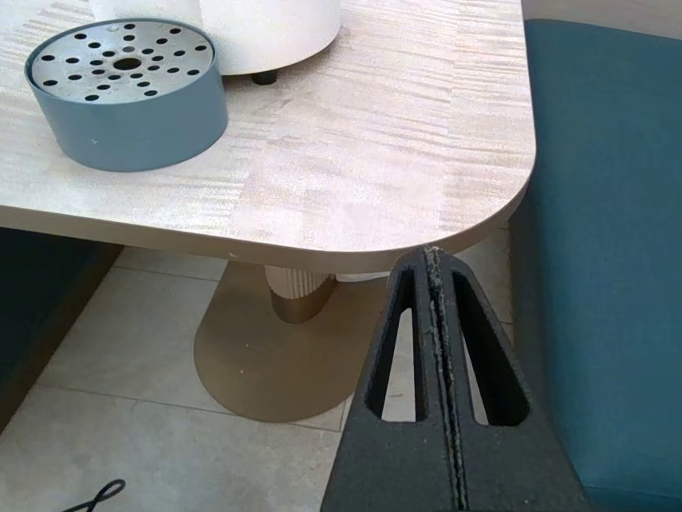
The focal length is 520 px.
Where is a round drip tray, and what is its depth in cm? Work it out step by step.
Location: (122, 74)
Opposite edges: (44, 111), (219, 76)
Apparent size = √((219 - 44)² + (111 - 76)²) = 178 px
Actual size ≈ 11.8 cm
Depth = focal length · actual size / apparent size = 520 · 11.8 / 178 = 34.5 cm
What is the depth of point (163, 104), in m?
0.346
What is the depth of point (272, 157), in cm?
40.8
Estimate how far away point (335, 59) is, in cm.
51.9
